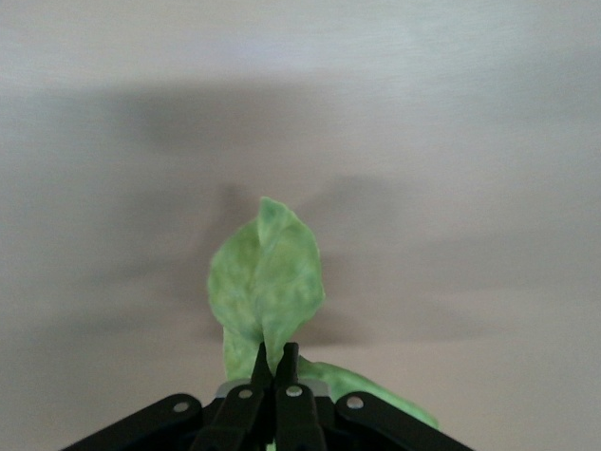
**Question:** Let me know the depth of the leaf at pixel (265, 281). Answer in m. Roughly is fine.
**Answer:** 0.15m

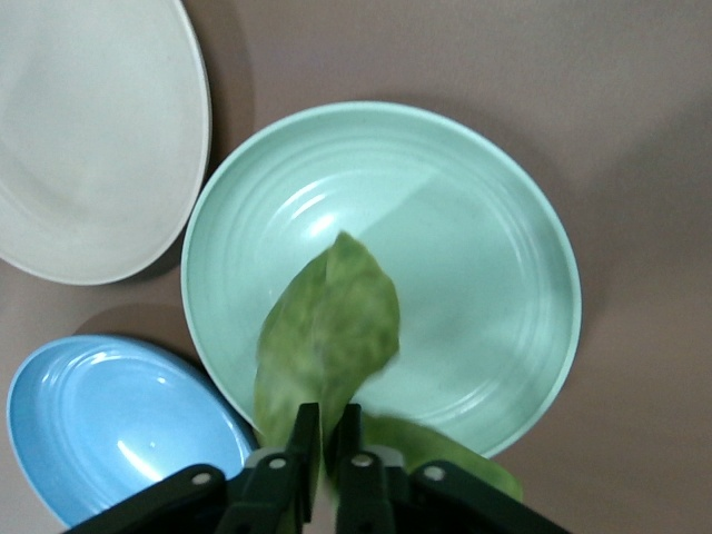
**Question:** Let me know the depth of the leaf at pixel (329, 329). Answer in m. Roughly is fine.
**Answer:** 0.15m

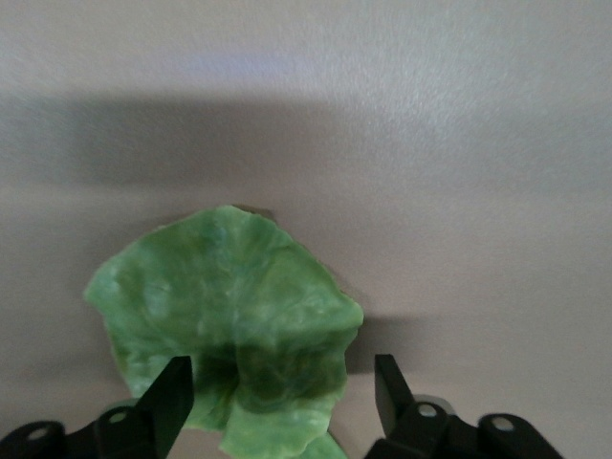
**Question:** Let me know the depth of the smooth grey-brown bench at pixel (430, 144). Answer in m. Roughly is fine.
**Answer:** 0.14m

